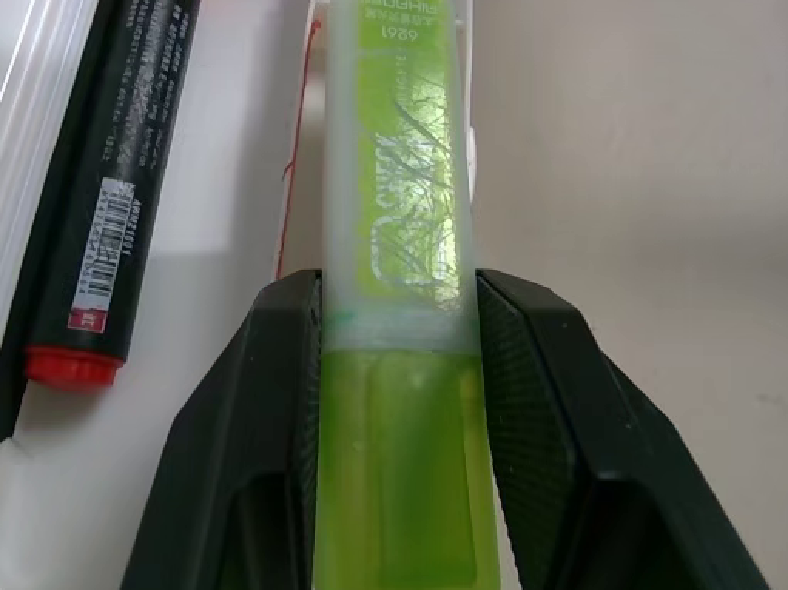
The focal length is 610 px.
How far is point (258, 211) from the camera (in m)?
0.13
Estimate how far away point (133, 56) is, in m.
0.13
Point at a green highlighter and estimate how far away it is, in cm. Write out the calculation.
Position in the image: (403, 321)
Opposite edges: (326, 288), (475, 288)
Size in the image = 475 - 326 = 149 px
Actual size: about 2.3 cm
Distance = focal length * actual size / size in the image = 610 * 2.3 / 149 = 9.4 cm
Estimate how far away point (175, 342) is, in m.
0.12
